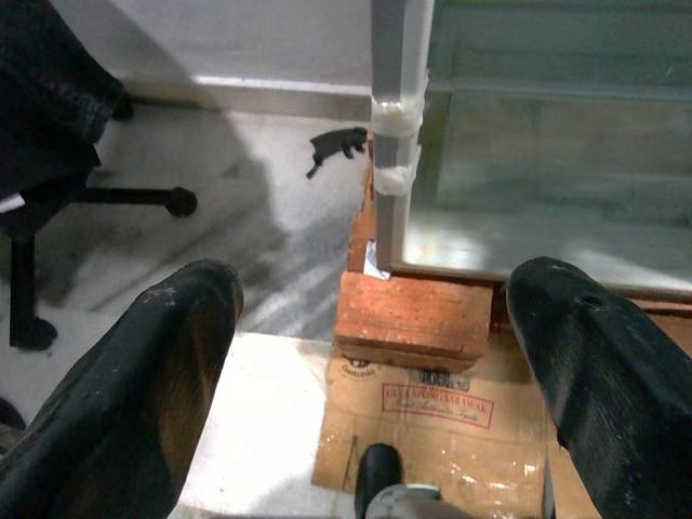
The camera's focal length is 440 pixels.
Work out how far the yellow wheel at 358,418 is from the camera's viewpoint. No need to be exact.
not visible
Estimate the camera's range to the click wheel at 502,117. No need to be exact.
not in frame
depth of point 169,40
No need to be exact.
roughly 830 millimetres
